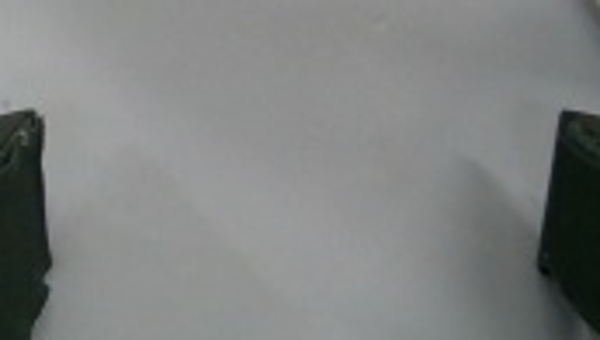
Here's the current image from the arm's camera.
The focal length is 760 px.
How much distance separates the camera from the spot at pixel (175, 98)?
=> It's about 4.6 in away.
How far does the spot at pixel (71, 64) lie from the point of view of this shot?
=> Roughly 4.6 in from the viewpoint.
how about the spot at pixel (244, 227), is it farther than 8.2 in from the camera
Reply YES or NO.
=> NO.
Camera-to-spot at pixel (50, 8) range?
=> Maybe 4.8 in.
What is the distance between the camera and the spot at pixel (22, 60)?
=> The depth is 4.6 in.
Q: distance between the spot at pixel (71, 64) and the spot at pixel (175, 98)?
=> Approximately 0.7 in.
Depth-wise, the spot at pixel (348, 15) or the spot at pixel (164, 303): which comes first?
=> The spot at pixel (164, 303), it seems.
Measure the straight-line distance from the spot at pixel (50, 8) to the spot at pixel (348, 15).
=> 2.0 in or so.
